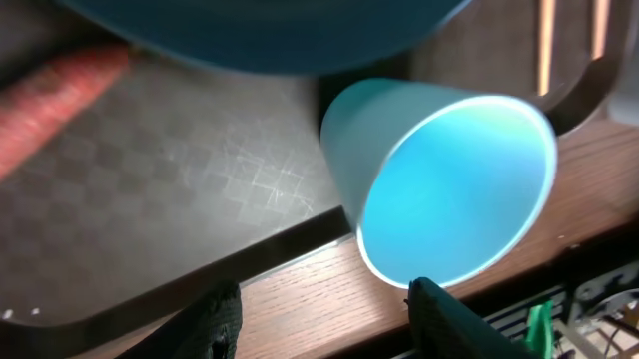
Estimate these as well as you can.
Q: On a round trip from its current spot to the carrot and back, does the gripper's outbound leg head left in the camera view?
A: yes
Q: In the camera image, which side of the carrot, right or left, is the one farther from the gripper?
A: left
